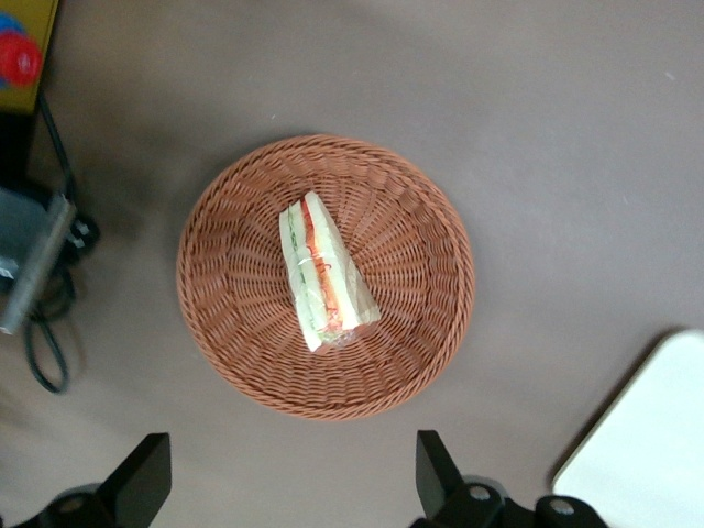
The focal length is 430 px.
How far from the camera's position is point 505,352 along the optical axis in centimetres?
48.7

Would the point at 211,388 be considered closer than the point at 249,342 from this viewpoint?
No

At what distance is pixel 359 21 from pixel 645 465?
59.9 cm

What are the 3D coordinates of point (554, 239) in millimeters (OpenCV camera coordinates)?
(211, -32, 449)

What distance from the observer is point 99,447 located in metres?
0.549

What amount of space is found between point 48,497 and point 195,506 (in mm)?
200

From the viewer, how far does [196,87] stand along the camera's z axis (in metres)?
0.424

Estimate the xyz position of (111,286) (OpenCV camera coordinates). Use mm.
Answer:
(-279, 20, 487)

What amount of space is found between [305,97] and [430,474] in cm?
38.2

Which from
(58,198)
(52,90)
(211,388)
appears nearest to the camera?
(58,198)

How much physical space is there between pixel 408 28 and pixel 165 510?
0.657 meters

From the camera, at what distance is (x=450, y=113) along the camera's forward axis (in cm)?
42.0

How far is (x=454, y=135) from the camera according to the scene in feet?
1.395

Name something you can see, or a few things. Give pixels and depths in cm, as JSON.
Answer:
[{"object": "basket", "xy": [243, 352], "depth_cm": 46.8}]

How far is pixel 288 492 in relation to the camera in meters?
0.554

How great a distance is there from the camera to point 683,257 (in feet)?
1.470

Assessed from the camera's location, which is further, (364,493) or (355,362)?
(364,493)

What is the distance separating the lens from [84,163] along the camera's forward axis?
0.450 m
